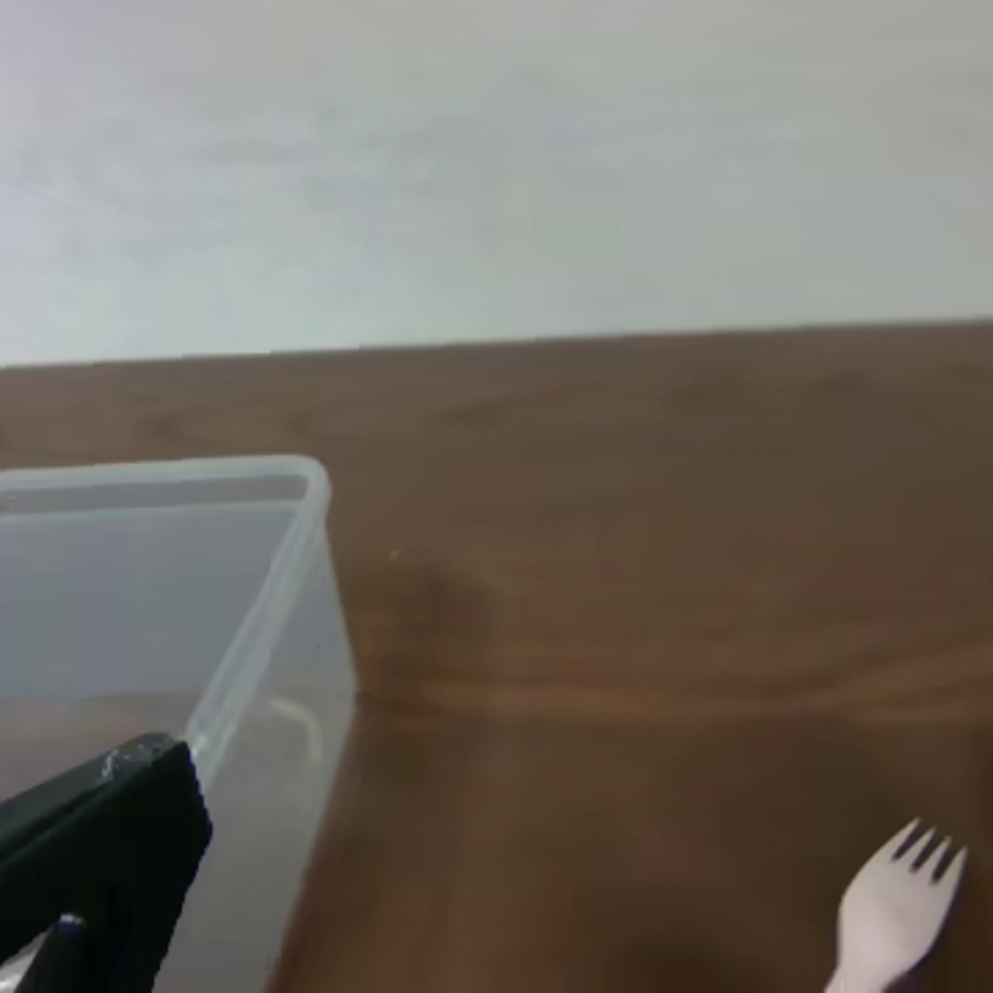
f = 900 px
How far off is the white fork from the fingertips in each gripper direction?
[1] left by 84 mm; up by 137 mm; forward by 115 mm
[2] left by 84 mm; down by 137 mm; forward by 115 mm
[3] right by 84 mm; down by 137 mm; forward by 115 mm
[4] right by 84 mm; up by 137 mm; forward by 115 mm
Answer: [3]
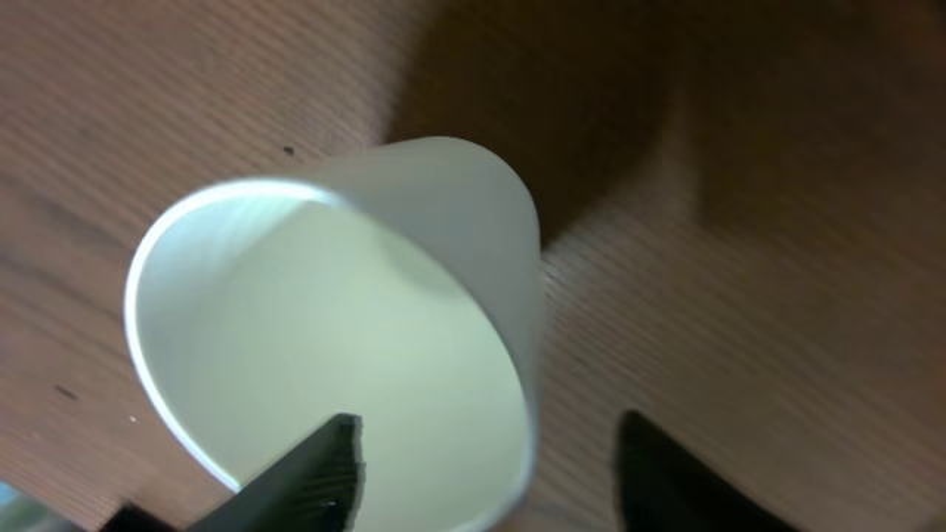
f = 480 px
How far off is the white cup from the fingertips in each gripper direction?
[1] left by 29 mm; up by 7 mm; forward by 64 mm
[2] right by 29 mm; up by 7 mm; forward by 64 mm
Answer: [1]
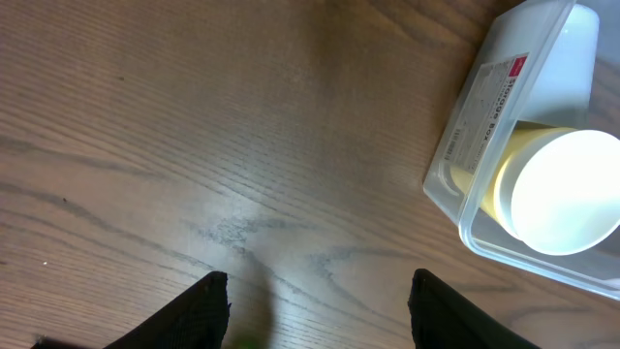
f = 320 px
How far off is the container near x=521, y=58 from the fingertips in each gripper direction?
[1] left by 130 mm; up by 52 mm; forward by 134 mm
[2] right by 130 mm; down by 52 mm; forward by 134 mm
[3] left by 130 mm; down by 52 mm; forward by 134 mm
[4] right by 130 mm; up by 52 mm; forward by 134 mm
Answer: [4]
